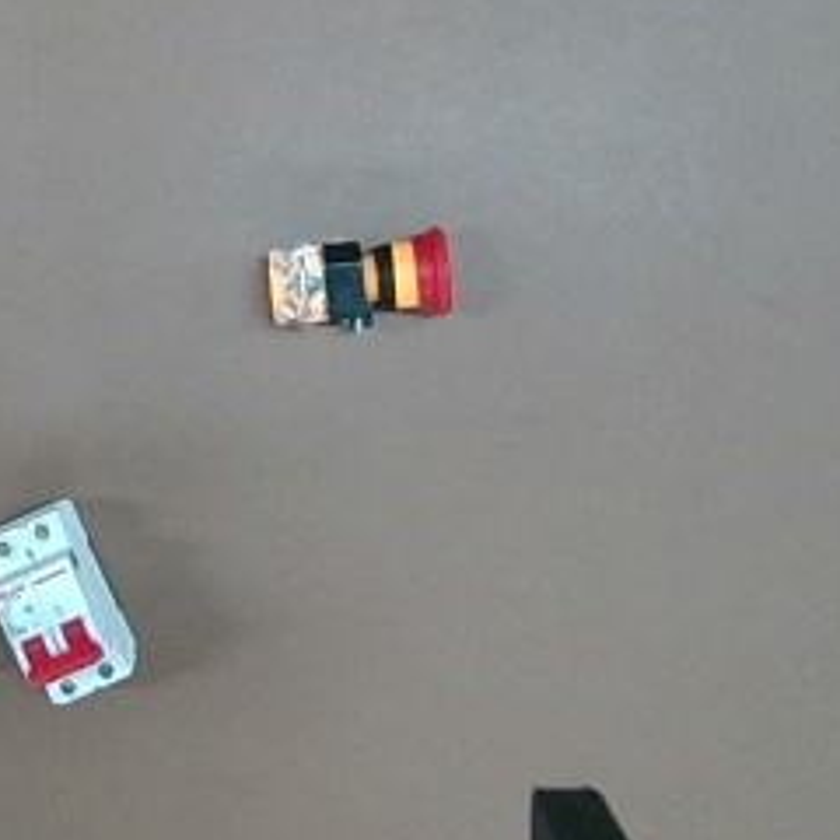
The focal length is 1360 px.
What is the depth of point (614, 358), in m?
0.60
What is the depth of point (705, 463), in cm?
59.9
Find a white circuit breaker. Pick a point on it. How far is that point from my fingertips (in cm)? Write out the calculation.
Where the fingertips would meet: at (131, 817), depth: about 16.4 cm
White circuit breaker: at (68, 635), depth: about 54.1 cm
Ahead = object depth - fingertip depth = 54.1 - 16.4 = 37.7 cm
Right of the fingertips: about -5.0 cm
Down from the fingertips: about 6.5 cm
Distance = sqrt(ahead^2 + right^2 + down^2) = sqrt(37.7^2 + (-5.0)^2 + 6.5^2) = 38.6 cm
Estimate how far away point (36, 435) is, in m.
0.60
